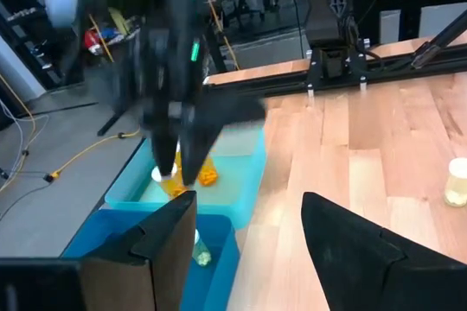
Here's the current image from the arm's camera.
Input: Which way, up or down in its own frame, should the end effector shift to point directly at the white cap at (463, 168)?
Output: Down.
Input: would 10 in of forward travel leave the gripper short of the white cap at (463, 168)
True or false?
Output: False.
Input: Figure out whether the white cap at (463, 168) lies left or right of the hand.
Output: Right.
